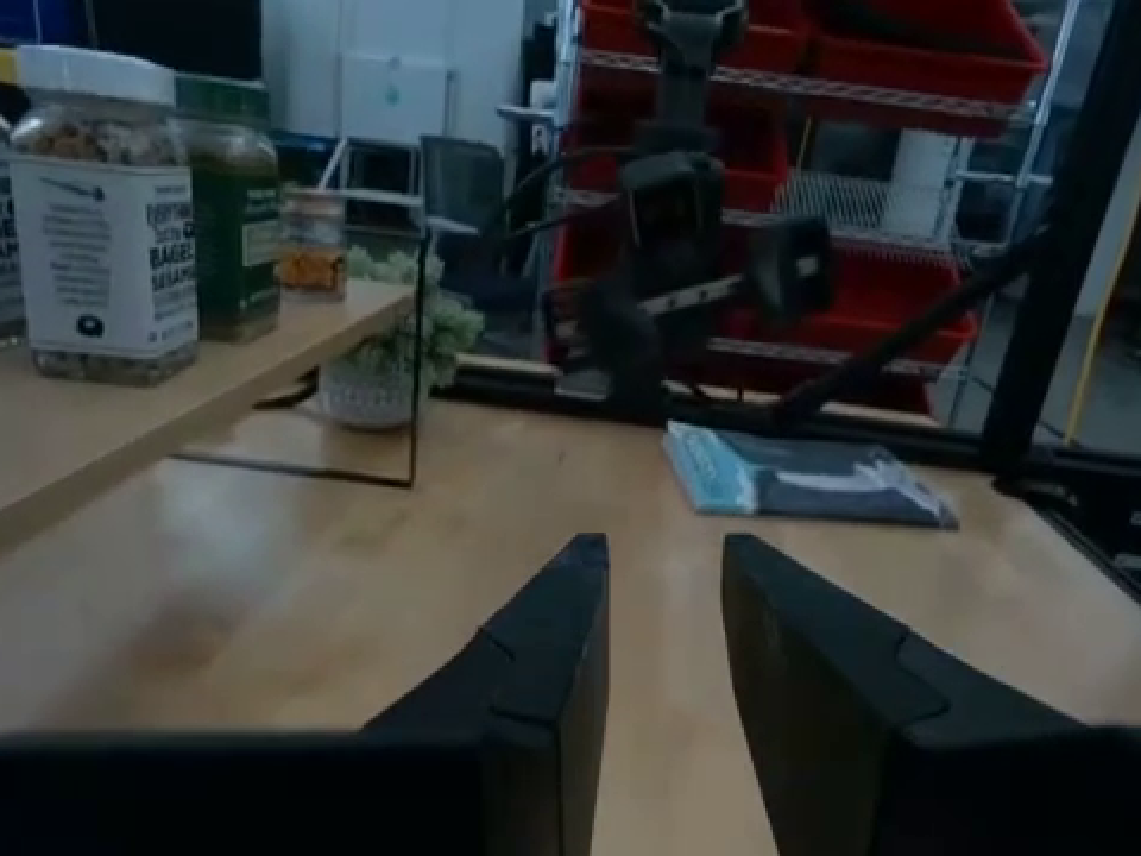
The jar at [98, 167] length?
about 10.4 centimeters
